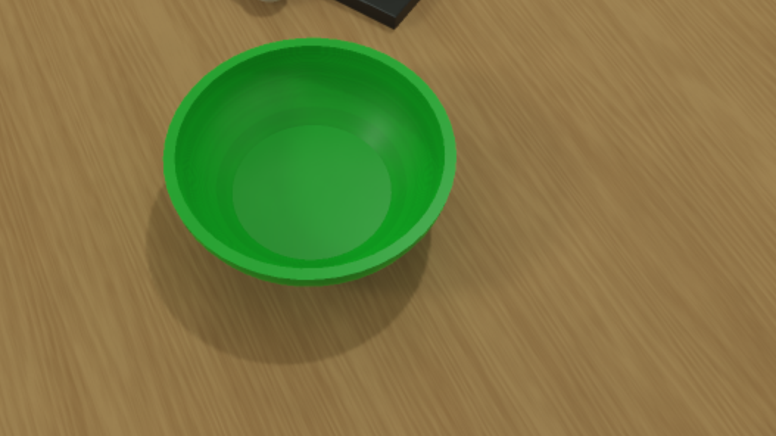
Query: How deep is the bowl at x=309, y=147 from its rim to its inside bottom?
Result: 3.1 cm
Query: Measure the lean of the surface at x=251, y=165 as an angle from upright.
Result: 90°
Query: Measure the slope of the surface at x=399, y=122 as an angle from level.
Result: 52°
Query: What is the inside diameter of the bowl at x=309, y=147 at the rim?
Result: 10.9 cm
